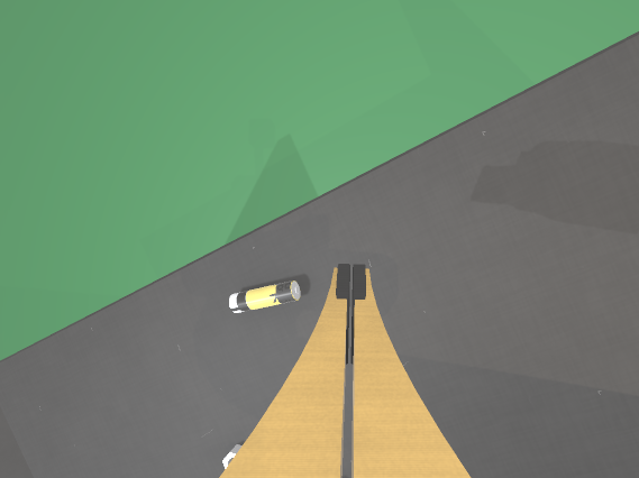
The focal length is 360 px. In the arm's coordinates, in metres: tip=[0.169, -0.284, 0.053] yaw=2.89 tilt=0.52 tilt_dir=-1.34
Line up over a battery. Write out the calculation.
Battery: pixel (264, 296)
Going straight down, the gripper lands at: (388, 254)
Offset right in the image ~ -0.083 m
Offset up in the image ~ -0.033 m
Image right, in the arm's axes = (cos(yaw), sin(yaw)) = (cos(2.89), sin(2.89)) = (-0.969, 0.249)
Image up, in the arm's axes = (-sin(yaw), cos(yaw)) = (-0.249, -0.969)
Move = offset right * image right + offset up * image up = -0.083 * (-0.969, 0.249) + (-0.033) * (-0.249, -0.969) = (0.089, 0.011) m
Goal = tip + move = (0.169, -0.284) + (0.089, 0.011) = (0.258, -0.273) m
Length of the move = sqrt(0.089**2 + 0.011**2) = 0.090 m
Lined up to begin with (within 0.02 m)? 0.090 >= 0.02, so no
